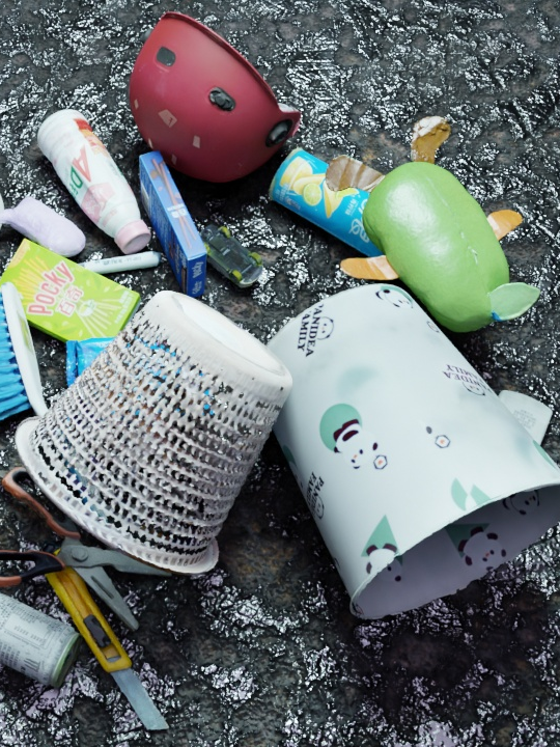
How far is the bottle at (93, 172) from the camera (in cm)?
115.1
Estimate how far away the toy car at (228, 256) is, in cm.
111.3
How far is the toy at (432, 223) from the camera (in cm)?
100.9
